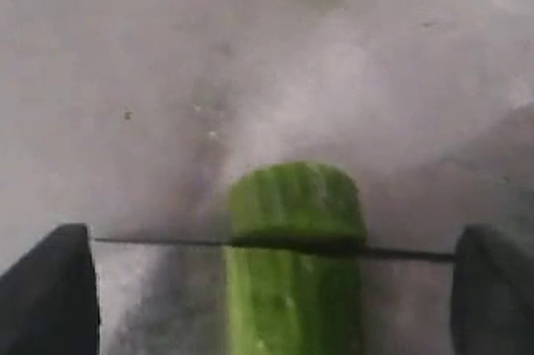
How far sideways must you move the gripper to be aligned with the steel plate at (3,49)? left by 2.2 in
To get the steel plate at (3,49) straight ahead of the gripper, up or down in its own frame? up
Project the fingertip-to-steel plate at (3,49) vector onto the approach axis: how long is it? around 2.1 in
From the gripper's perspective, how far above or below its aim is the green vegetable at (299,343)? down by 0.6 in
